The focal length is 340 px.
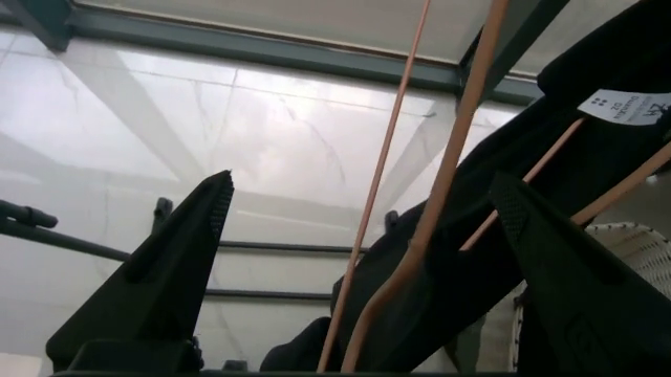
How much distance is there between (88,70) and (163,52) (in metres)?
0.21

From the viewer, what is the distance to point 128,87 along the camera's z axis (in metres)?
0.95

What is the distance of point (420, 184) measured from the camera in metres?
0.95

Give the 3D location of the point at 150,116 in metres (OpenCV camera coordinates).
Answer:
(-0.506, -0.196, 0.931)

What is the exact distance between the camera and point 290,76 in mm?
998

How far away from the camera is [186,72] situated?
3.203 ft

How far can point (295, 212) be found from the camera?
89.5cm

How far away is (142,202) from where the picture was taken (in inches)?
34.33

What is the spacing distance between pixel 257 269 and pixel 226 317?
0.14m

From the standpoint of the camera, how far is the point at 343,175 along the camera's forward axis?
3.031 feet

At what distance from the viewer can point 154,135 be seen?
917mm

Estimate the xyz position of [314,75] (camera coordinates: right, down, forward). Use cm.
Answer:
(-5.8, -33.1, 100.5)

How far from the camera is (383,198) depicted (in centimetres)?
92.0

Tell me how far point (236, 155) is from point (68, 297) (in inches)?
20.96

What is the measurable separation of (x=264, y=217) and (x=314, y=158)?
20.7 centimetres

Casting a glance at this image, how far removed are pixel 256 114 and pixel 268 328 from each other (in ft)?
1.87

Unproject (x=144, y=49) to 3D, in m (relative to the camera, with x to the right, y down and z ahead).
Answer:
(-0.555, -0.404, 0.985)

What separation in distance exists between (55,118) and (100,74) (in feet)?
0.56
